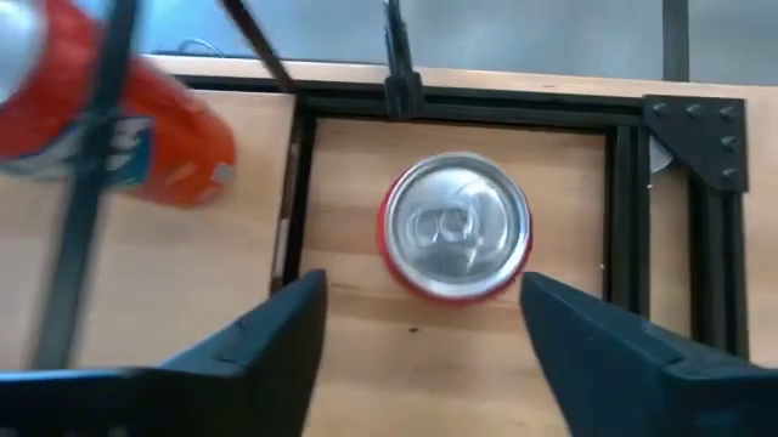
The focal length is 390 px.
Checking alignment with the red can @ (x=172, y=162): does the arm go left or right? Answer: I'd say left.
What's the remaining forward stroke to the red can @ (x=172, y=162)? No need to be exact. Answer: About 9 centimetres along the axis.
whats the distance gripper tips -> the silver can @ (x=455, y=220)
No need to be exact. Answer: 10 centimetres from the fingertips.
